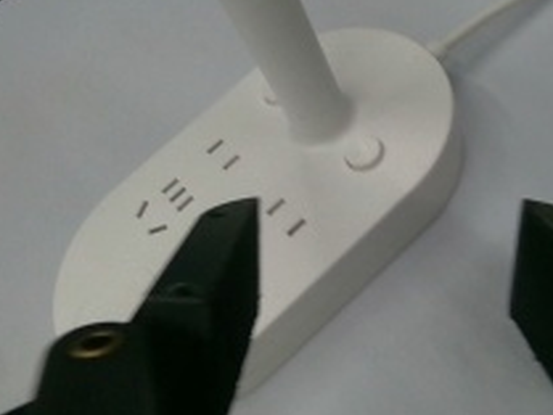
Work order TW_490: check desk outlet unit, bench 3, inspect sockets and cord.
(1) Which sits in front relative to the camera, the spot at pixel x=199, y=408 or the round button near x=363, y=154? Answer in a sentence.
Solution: That would be the spot at pixel x=199, y=408.
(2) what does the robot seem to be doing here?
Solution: The open gripper seems to be moving over the base with outlets, maybe to press a button or use a socket.
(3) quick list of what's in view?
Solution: lamp-like power strip base with sockets, post, buttons and cable; gripper jaws
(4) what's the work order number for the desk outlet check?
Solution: TW_490
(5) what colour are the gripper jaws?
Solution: black
